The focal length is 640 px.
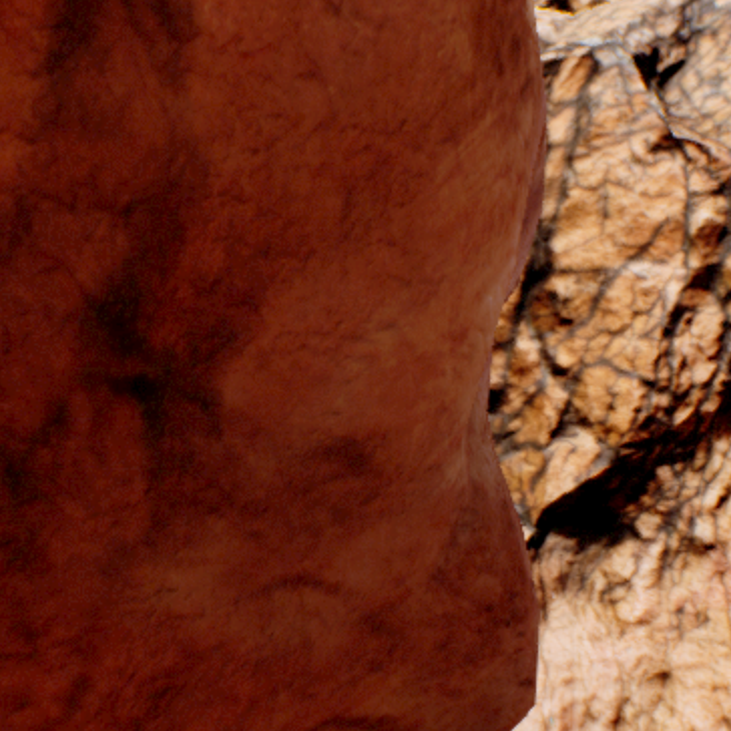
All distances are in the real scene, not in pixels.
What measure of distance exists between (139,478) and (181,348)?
62cm

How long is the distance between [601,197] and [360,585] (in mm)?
20444

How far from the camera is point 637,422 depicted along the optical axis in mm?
21199

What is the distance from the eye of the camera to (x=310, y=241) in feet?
9.89

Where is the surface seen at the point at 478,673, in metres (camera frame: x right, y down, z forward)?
(0.98, 2.73, 5.54)

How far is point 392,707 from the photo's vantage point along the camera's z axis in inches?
188

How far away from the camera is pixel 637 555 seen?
73.7 ft

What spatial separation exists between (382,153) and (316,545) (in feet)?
6.97

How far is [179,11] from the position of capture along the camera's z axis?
2.29 m

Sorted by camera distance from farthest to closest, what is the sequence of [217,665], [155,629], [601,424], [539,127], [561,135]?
[561,135]
[601,424]
[539,127]
[217,665]
[155,629]

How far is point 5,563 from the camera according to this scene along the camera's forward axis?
2312mm

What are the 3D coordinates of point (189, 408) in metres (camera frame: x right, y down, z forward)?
(-0.84, 0.21, 2.95)

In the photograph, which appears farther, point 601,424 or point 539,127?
point 601,424

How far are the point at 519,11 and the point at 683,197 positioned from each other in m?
20.4

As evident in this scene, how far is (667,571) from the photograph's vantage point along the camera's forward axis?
21.9 metres

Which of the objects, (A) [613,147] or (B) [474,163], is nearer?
(B) [474,163]

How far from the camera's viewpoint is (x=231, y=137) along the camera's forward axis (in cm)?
258

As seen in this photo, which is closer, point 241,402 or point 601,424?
point 241,402

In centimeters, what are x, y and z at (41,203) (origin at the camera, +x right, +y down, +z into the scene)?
(-116, -57, 223)

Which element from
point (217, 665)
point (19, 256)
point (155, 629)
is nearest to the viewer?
point (19, 256)

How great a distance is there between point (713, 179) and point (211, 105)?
22.6 meters

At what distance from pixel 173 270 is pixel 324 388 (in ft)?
3.53

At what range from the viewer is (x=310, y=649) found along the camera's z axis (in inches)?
150
